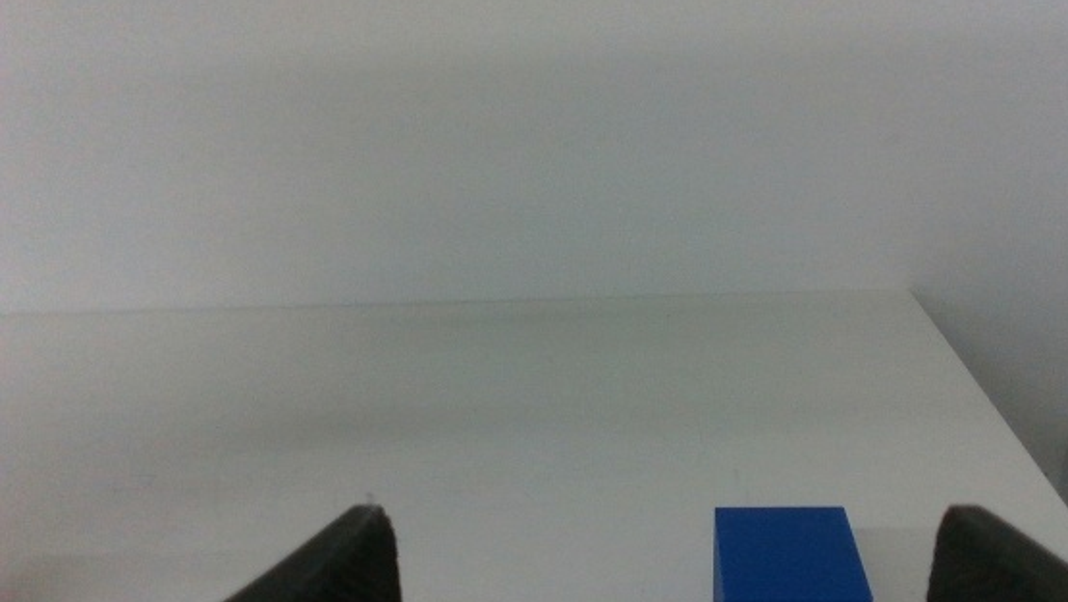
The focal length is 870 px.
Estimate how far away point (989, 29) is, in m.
0.563
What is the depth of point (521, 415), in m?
0.505
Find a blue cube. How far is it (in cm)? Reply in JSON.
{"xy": [795, 601], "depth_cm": 29.3}
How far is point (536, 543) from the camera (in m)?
0.403
